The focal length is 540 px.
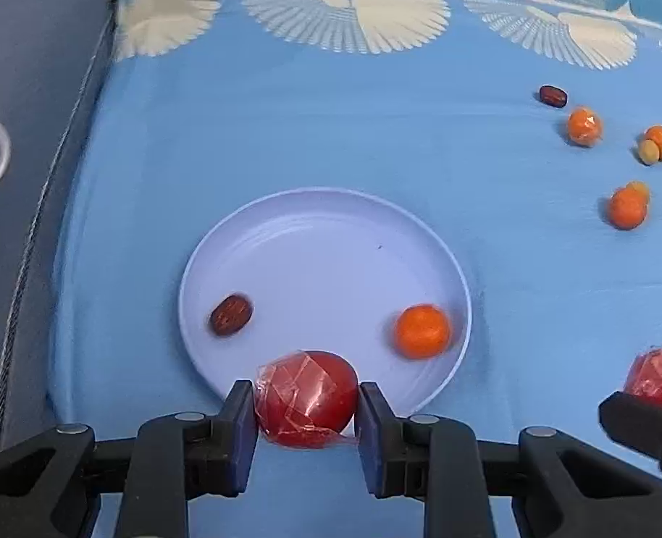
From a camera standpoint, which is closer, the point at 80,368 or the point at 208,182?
the point at 80,368

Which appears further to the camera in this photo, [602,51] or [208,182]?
[602,51]

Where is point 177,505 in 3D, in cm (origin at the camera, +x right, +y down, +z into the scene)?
(-2.2, 3.5, 7.1)

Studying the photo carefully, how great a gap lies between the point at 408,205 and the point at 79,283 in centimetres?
27.5

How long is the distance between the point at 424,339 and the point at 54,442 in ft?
0.934

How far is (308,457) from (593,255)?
0.298m

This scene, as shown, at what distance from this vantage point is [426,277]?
1.313 ft

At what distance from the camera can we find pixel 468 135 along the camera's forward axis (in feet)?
1.685

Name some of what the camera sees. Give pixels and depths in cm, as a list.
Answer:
- wrapped red fruit (306, 395): 13.9 cm
- plate (324, 252): 41.1 cm

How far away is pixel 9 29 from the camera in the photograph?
36.9 centimetres

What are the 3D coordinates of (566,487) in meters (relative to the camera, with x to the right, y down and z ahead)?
(0.037, 0.034, 0.073)

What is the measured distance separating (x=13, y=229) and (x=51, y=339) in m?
0.082

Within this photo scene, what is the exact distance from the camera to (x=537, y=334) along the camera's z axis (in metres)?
0.383

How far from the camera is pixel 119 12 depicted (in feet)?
1.904

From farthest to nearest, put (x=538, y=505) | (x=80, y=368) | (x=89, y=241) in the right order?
(x=89, y=241) > (x=80, y=368) > (x=538, y=505)

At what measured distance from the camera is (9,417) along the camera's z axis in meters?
0.269

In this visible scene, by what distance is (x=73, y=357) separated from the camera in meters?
0.333

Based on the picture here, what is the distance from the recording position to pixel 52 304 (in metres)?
0.350
